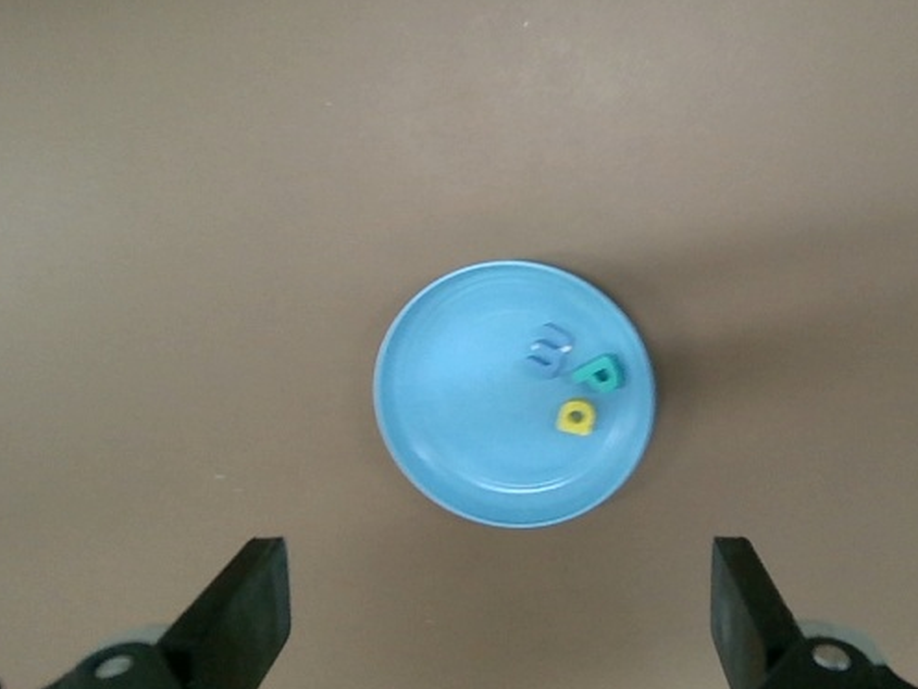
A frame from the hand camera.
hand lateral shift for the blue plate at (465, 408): 5.1 centimetres to the left
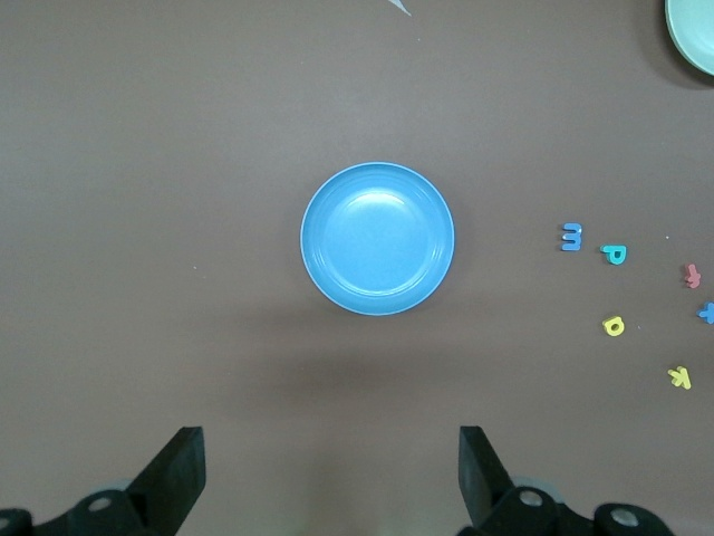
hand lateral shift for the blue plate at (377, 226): 3.2 centimetres to the right
